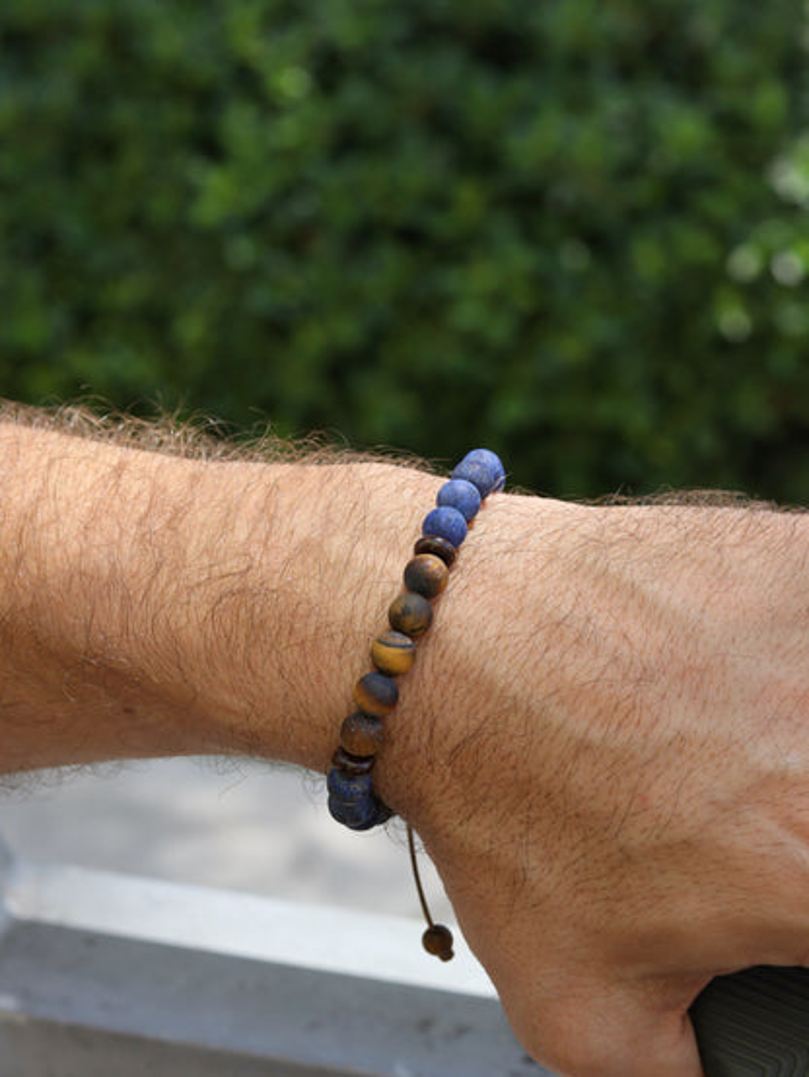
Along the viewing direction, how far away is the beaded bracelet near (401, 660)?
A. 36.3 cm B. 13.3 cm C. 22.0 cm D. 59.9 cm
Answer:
A. 36.3 cm
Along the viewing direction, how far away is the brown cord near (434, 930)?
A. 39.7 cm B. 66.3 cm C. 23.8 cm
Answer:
A. 39.7 cm
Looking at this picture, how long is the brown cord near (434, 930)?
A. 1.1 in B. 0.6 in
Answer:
A. 1.1 in
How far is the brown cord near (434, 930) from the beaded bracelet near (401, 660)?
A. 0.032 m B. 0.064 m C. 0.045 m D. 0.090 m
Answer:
B. 0.064 m
